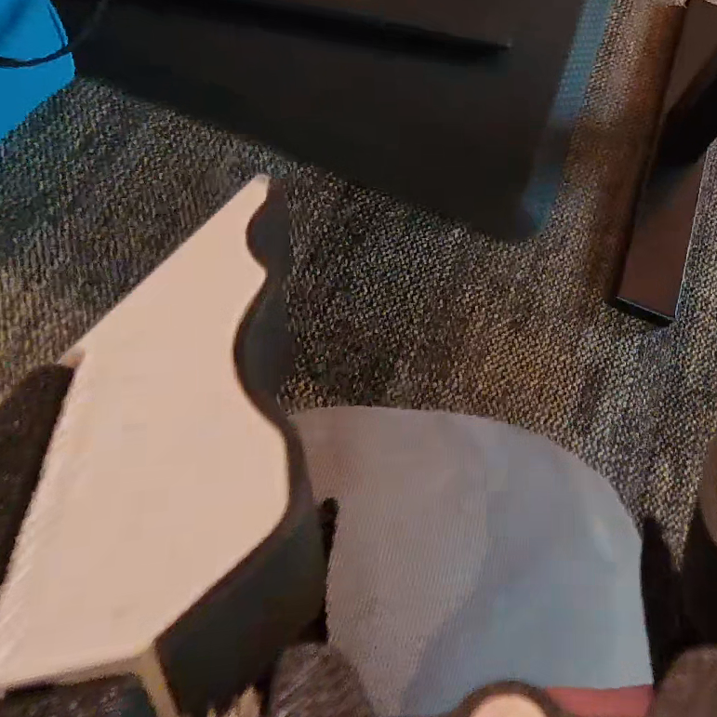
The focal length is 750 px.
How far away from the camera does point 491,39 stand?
0.907 m

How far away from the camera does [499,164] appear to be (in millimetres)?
889

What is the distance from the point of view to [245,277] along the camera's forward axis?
0.108 meters

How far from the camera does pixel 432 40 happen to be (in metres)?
0.933

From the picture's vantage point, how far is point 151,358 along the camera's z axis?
0.098 metres
